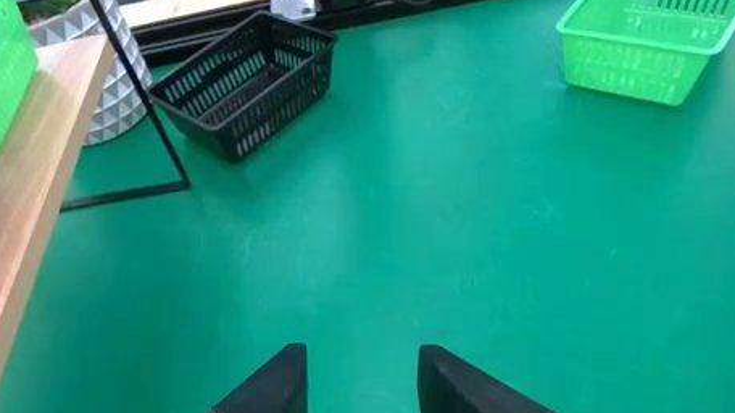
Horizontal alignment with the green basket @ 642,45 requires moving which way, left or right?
Right
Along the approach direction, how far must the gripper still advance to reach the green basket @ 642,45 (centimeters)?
32.5 centimeters
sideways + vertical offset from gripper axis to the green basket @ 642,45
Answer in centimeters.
Right 23.3 centimeters; up 9.0 centimeters
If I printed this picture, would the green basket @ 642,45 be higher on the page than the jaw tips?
Yes
